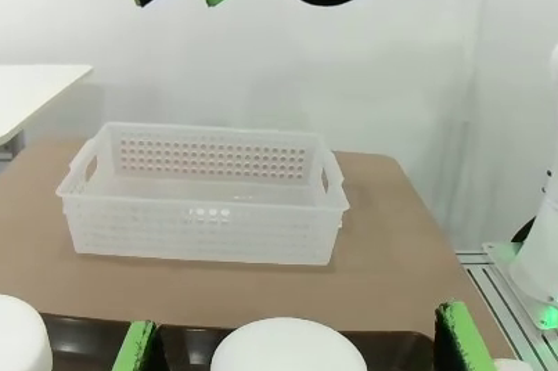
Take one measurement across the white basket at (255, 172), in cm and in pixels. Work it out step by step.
Actual size ≈ 28.5 cm
Opposite edges: (60, 186), (346, 200)
Size in the image = sqrt((346 - 60)^2 + (200 - 186)^2) = 286 px
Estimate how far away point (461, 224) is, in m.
1.598
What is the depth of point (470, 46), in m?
1.360
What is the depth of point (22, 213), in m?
0.548
